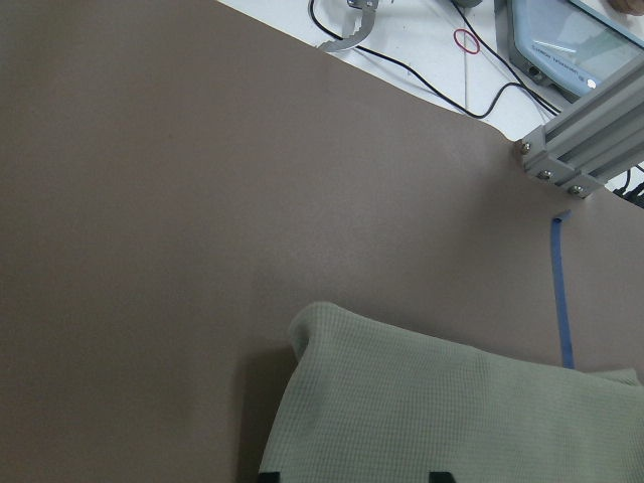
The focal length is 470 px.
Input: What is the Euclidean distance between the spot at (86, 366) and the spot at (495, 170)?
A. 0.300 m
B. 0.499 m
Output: A. 0.300 m
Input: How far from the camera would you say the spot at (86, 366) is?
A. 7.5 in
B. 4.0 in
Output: A. 7.5 in
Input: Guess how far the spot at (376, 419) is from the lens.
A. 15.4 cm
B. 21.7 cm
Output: B. 21.7 cm
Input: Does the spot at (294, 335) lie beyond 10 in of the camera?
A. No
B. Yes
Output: A. No
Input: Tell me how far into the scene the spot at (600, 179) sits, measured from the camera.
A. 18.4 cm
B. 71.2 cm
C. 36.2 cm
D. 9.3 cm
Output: C. 36.2 cm
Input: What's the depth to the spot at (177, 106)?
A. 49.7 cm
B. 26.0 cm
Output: B. 26.0 cm
